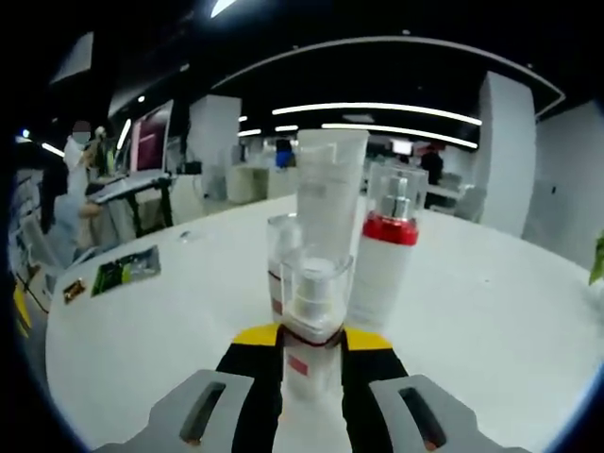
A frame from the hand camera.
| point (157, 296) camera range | 20.0 centimetres |
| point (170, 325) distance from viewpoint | 16.5 centimetres |
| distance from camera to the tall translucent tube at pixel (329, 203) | 13.6 centimetres |
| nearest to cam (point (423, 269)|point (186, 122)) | point (423, 269) |
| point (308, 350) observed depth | 9.0 centimetres |
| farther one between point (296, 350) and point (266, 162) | point (266, 162) |
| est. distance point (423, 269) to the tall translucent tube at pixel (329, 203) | 27.3 centimetres |
